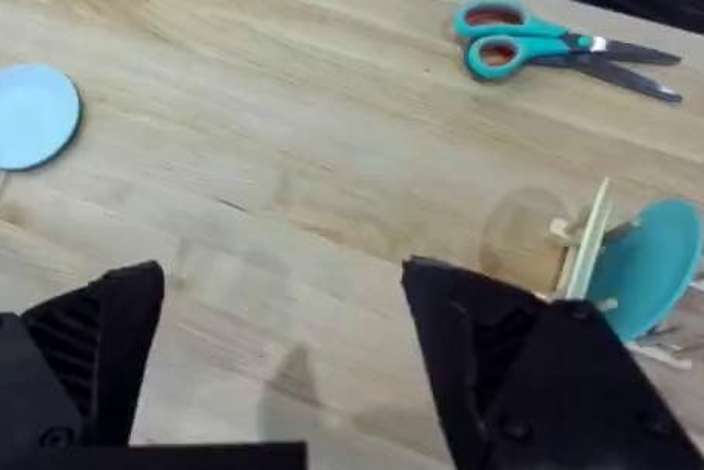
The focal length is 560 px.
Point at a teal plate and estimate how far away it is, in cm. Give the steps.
Position in the image: (647, 261)
Edge pixels: (616, 298), (701, 221)
Span in the image = √((701 − 616)² + (298 − 221)²) = 115 px
Physical span ≈ 7.5 cm
Depth = focal length × physical span / span in the image = 560 × 7.5 / 115 = 36.5 cm
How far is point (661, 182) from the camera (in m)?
0.49
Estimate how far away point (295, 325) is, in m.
0.47
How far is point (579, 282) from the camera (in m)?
0.37
